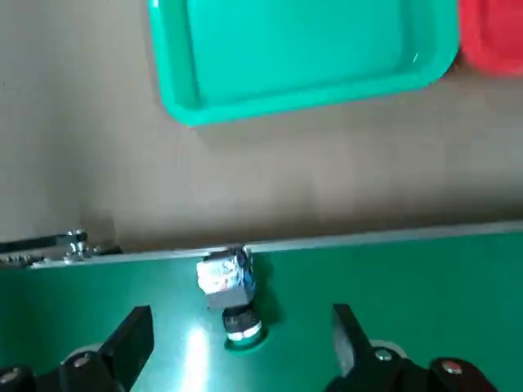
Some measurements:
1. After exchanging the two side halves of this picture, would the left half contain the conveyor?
Yes
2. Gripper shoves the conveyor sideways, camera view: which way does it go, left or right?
Right
